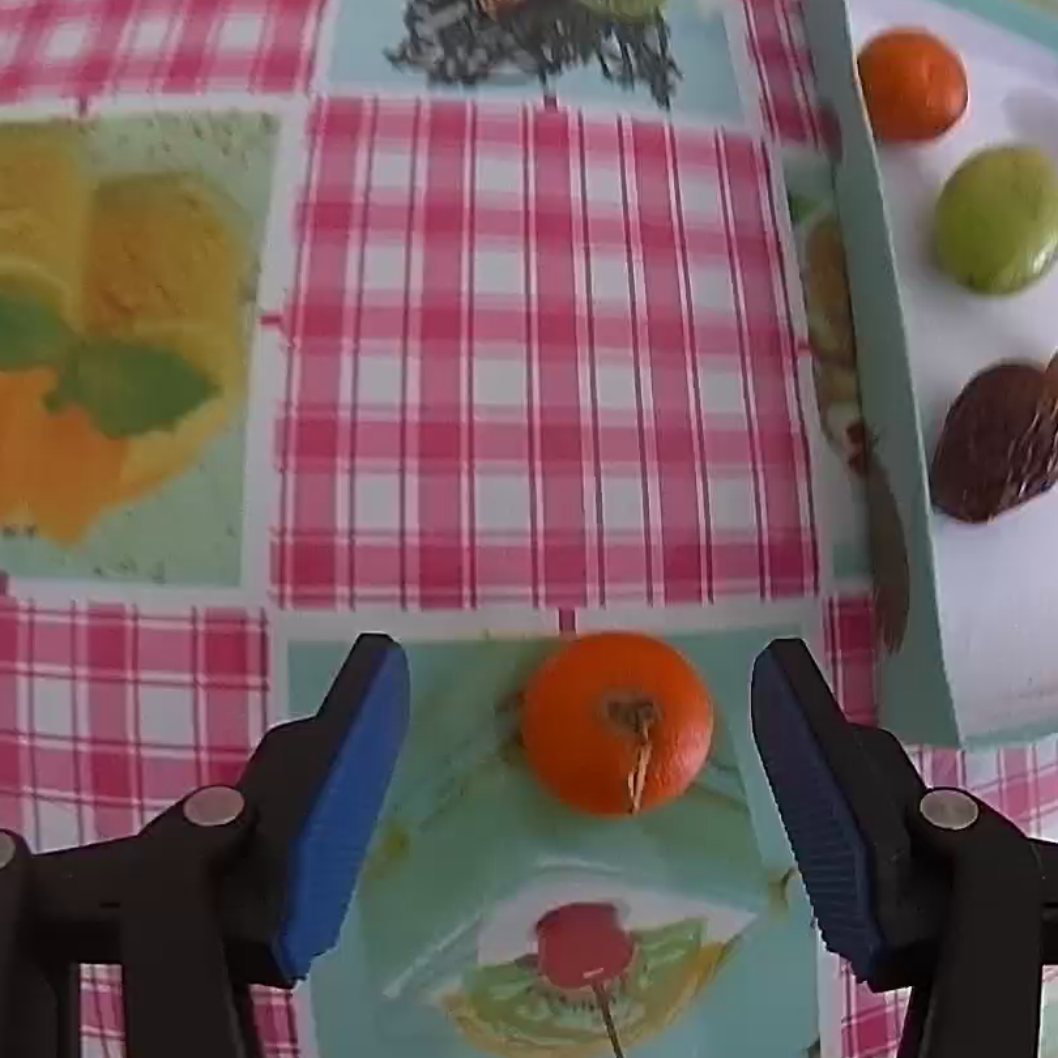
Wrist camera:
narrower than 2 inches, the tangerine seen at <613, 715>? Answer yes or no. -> yes
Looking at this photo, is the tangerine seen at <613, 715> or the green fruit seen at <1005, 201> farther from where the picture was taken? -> the green fruit
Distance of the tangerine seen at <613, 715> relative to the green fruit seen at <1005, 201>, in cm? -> 16.0 centimeters
